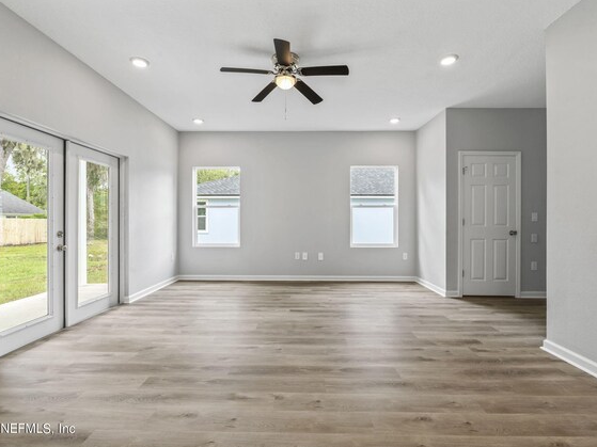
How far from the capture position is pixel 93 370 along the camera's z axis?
2.39 m

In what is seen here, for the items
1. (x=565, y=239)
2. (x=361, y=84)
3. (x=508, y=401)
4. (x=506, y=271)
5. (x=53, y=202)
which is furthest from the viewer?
(x=506, y=271)

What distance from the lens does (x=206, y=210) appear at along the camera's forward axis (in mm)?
6174

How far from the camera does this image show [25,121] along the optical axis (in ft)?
8.95

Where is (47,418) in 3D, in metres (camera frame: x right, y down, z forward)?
(-1.47, 1.14, 1.81)

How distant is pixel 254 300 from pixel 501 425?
334 cm

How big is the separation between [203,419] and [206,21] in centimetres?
305

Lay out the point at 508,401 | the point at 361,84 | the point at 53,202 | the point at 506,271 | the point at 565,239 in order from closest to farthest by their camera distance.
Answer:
the point at 508,401
the point at 565,239
the point at 53,202
the point at 361,84
the point at 506,271

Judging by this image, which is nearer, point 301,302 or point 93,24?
point 93,24

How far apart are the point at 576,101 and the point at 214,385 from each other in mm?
3564

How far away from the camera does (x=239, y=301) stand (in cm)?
449

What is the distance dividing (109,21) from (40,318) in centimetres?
287

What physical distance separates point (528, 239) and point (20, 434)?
6.02 m

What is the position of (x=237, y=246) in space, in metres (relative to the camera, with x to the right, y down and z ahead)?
(-1.20, 0.46, 6.07)

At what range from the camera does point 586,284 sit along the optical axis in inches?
94.8

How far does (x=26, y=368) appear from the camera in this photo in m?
2.41

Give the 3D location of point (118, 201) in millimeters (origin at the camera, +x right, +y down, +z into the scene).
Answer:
(-2539, -316, 4339)

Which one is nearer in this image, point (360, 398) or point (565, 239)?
point (360, 398)

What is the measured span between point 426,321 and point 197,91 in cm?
410

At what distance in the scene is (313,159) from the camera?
6.03 metres

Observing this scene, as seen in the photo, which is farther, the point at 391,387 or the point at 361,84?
the point at 361,84

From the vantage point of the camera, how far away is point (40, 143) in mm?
2994

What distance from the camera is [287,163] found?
19.8ft
